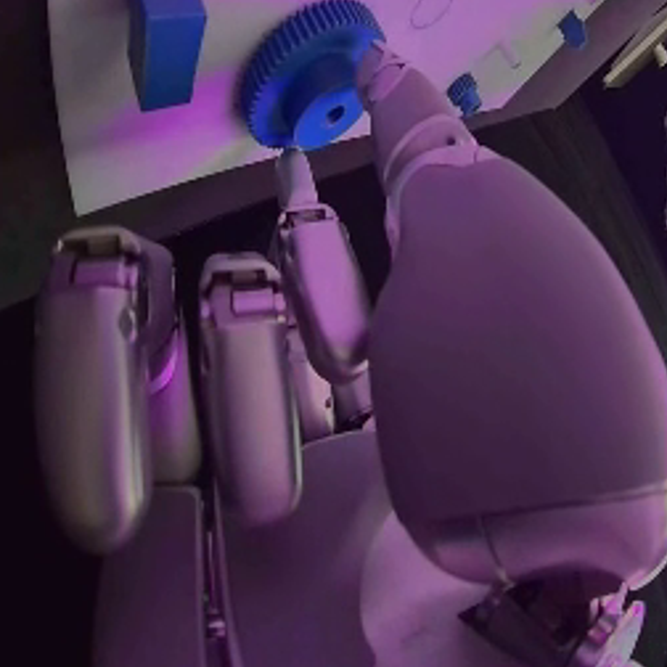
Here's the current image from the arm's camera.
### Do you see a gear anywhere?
yes

